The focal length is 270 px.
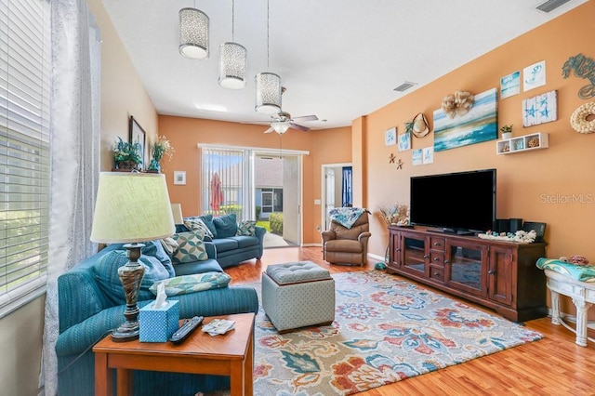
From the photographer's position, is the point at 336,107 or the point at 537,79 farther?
the point at 336,107

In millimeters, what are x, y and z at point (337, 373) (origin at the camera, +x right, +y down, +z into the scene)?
(280, 1215, 1897)

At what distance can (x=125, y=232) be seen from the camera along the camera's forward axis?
1.21 m

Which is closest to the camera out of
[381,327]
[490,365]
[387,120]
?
[490,365]

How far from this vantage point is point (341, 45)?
10.5 feet

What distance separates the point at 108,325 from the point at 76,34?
1.68 m

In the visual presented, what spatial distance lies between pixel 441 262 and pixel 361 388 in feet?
7.51

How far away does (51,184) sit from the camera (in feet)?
5.04

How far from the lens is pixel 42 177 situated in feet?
5.40

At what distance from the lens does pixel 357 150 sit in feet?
19.8

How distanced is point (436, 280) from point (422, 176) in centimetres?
149

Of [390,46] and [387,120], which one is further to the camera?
[387,120]

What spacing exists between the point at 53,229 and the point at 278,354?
1707 millimetres

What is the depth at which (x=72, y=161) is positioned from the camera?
1.59 meters

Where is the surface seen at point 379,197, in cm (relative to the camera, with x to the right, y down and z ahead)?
(164, -1, 545)

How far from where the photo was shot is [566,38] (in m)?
2.66

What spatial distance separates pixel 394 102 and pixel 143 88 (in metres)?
4.29

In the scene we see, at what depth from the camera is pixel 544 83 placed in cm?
284

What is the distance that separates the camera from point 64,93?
159 cm

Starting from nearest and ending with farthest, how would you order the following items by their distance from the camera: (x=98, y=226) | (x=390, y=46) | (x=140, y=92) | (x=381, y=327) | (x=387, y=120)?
(x=98, y=226) → (x=381, y=327) → (x=390, y=46) → (x=140, y=92) → (x=387, y=120)

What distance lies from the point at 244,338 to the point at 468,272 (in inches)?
115

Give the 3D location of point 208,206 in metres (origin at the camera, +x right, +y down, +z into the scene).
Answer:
(-2.03, 0.20, 6.25)

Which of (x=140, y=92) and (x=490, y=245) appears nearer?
(x=490, y=245)
